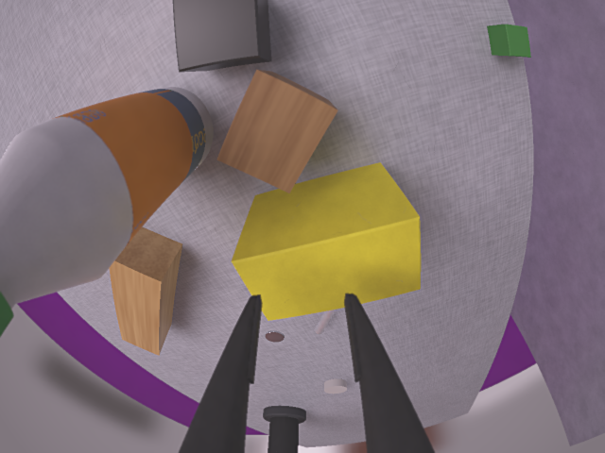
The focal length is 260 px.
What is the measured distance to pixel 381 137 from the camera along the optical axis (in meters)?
0.159

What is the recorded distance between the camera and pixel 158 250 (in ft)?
0.622

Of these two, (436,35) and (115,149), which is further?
(436,35)

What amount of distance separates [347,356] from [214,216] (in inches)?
9.58

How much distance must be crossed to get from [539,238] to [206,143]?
2.745 feet

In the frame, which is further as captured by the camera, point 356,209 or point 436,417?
point 436,417

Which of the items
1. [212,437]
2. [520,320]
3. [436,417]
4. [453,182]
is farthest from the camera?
[520,320]

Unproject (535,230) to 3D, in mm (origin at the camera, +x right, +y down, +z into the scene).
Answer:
(675, 12, 545)

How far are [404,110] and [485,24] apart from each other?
9.4 centimetres

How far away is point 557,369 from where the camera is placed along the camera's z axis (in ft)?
1.494

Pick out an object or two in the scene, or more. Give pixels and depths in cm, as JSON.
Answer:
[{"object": "coin", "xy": [274, 336], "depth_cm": 27.6}, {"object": "cube", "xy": [509, 41], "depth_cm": 9.5}, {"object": "block", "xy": [330, 243], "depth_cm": 11.4}, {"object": "cap", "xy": [335, 386], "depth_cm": 33.6}, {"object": "bottle", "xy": [91, 187], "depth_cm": 5.8}]

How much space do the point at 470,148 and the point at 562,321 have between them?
2.489 feet

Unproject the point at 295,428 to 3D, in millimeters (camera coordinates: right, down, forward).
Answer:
(-14, 393, 401)

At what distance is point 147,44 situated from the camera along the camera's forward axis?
12.1 cm

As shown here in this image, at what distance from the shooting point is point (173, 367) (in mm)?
352

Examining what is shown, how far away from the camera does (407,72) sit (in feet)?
0.439

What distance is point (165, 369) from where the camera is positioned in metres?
0.361

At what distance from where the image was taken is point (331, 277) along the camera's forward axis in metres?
0.126
